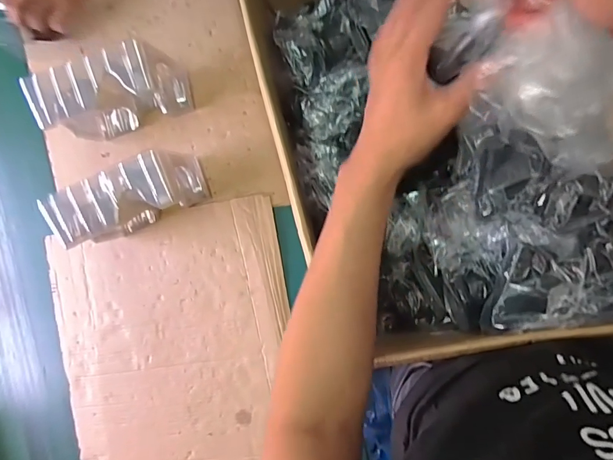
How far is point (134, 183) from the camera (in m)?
0.544
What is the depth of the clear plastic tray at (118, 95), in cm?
57.9
